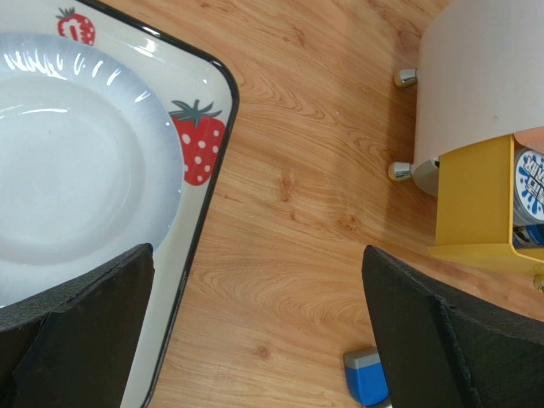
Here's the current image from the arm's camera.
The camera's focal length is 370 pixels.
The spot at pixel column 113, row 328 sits 4.1 in from the camera.
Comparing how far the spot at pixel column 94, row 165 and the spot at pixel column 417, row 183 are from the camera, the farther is the spot at pixel column 417, row 183.
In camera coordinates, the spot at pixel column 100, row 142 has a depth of 12.4 in.
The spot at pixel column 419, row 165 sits 15.7 in from the camera.
